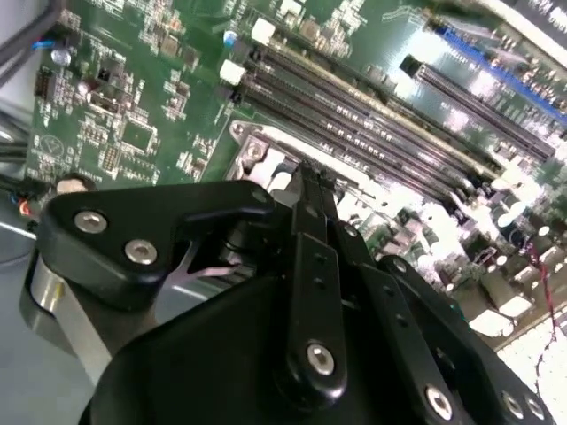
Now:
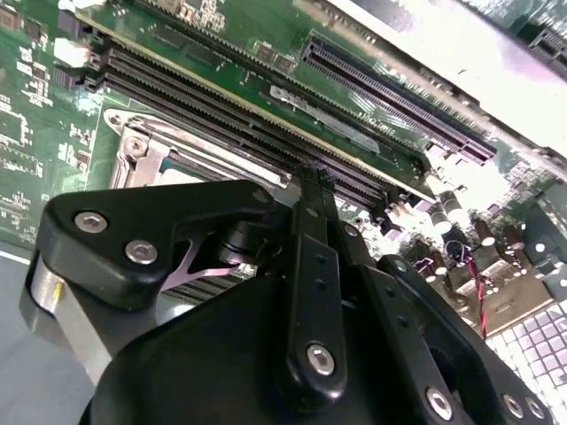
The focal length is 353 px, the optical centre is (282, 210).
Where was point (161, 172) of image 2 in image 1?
[273, 177]
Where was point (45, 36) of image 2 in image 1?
[196, 60]
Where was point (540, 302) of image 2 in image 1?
out of view
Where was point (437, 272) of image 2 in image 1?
[498, 261]
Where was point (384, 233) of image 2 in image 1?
[461, 223]
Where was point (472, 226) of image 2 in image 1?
[526, 219]
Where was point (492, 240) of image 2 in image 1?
[547, 229]
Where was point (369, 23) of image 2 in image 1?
[544, 40]
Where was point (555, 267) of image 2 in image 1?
out of view
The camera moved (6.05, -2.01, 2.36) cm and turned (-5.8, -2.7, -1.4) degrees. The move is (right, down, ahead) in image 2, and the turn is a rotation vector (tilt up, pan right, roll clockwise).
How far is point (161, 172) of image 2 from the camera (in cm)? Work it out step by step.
Same point in image 1: (273, 177)
Lens distortion: small
Corrected for the turn = (273, 177) rotated by (5.8, 2.7, 1.4) degrees = (291, 140)
Parallax in x = 291 - 161 = 130 px
Pixels from centre = 291 - 282 = 9 px
Depth = (focal length * move right - pixels from centre * move ahead) / parallax = (353 * 6.05 - 9 * 2.36) / 130 = (2135.65 - 21.24) / 130 = 2114.41 / 130 = 16.3 cm
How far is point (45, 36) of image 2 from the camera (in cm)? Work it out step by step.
Same point in image 1: (196, 60)
Lens distortion: small
Corrected for the turn = (196, 60) rotated by (5.8, 2.7, 1.4) degrees = (214, 16)
Parallax in x = 214 - 45 = 169 px
Pixels from centre = 214 - 282 = -68 px
Depth = (focal length * move right - pixels from centre * move ahead) / parallax = (353 * 6.05 - (-68) * 2.36) / 169 = (2135.65 - (-160.48)) / 169 = 2296.13 / 169 = 13.6 cm
